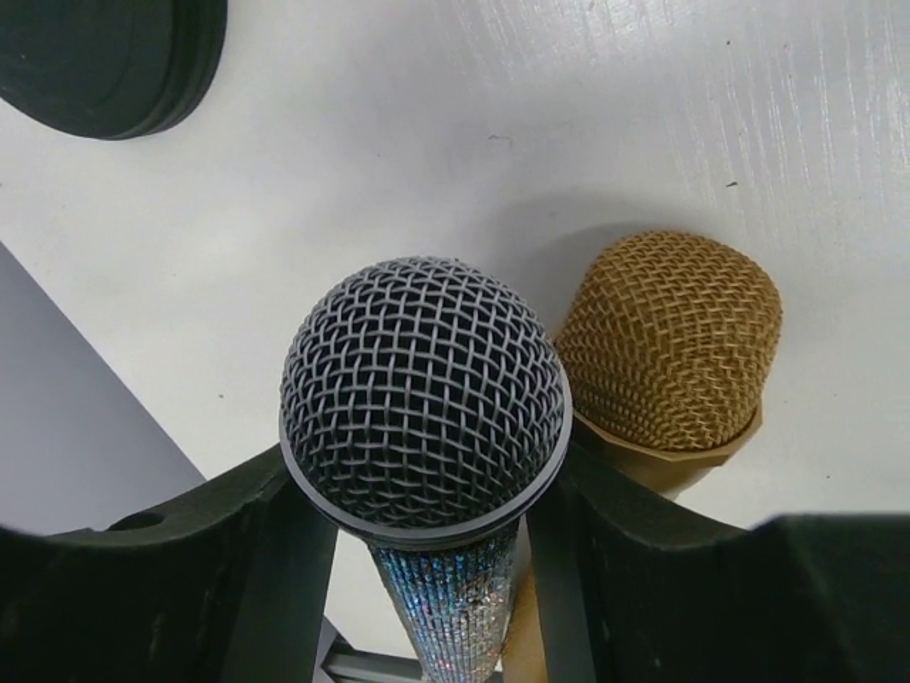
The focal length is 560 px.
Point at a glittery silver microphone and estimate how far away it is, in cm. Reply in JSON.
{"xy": [428, 404], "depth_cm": 8.6}
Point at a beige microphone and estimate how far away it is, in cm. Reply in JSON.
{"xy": [668, 337], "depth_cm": 10.7}
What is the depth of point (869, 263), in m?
0.121
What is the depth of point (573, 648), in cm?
7.9
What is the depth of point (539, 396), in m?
0.096
